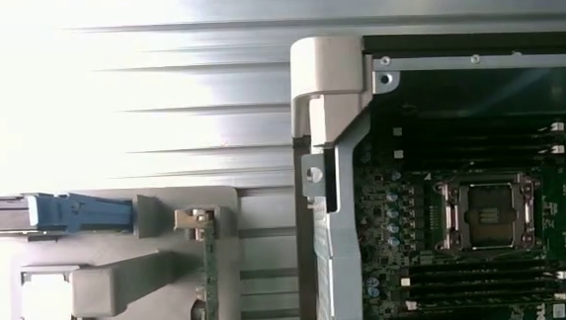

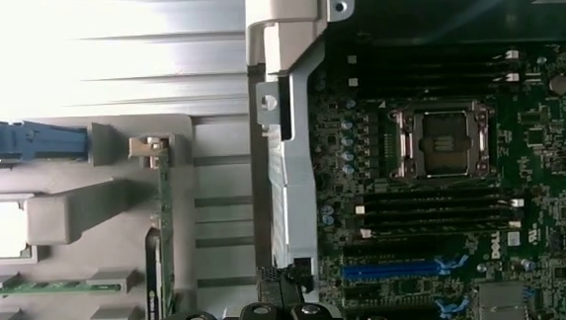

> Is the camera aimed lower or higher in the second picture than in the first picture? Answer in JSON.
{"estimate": "lower"}
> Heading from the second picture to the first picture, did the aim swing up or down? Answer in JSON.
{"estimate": "up"}
